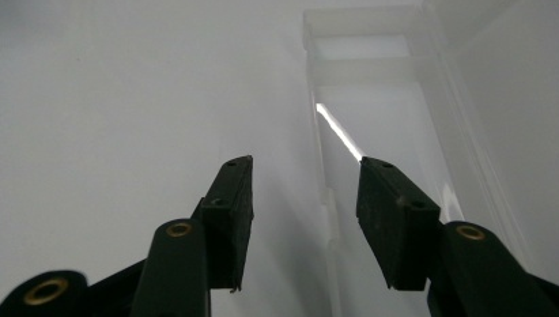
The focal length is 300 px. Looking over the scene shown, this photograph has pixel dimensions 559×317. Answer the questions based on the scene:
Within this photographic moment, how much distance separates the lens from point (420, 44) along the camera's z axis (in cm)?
19.3

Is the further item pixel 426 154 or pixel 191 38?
pixel 191 38

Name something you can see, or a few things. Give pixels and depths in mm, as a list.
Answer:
- box (370, 117): 168 mm

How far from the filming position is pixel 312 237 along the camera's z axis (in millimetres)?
139

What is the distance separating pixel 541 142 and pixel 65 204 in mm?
253

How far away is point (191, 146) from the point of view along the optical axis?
0.530ft

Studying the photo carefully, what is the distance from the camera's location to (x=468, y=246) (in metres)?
0.06

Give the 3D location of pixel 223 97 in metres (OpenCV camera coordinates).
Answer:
(-0.033, -0.037, 0.176)

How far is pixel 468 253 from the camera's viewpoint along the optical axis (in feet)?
0.20

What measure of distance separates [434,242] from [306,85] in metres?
0.13

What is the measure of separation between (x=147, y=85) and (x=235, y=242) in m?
0.14

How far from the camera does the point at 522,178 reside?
15.1 centimetres

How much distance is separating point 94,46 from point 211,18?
81 mm

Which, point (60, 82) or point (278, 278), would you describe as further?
point (60, 82)

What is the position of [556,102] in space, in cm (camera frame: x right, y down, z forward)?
(16.0, -3.2, 17.1)

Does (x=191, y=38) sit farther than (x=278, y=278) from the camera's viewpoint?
Yes

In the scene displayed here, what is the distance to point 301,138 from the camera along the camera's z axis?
163 millimetres

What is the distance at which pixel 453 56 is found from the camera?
188 mm
